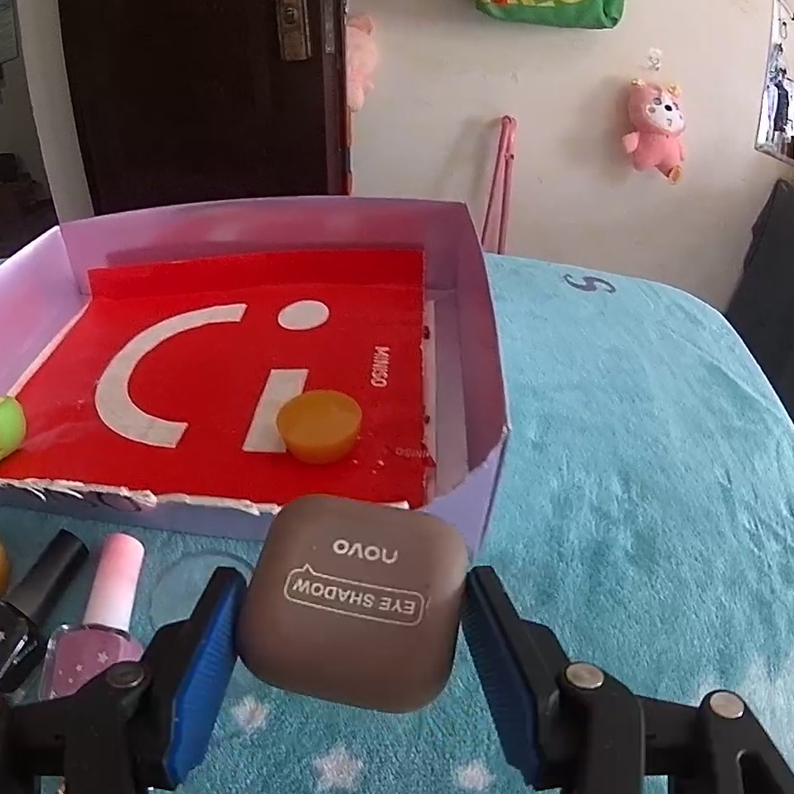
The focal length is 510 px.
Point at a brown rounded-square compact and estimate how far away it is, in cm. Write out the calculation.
Location: (355, 604)
Opposite edges: (250, 583), (459, 622)
Size in pixels = sqrt((459 - 250)**2 + (622 - 583)**2) = 213 px
Physical size ~ 4.6 cm
Depth = focal length * physical size / size in pixels = 510 * 4.6 / 213 = 11.0 cm
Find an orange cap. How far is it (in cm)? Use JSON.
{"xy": [320, 426], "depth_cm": 21.5}
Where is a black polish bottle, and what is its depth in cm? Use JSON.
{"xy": [16, 625], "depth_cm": 14.8}
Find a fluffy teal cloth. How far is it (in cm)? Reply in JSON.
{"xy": [641, 538], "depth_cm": 18.8}
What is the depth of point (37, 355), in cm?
30.5
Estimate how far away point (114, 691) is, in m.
0.068
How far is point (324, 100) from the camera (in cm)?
75.6
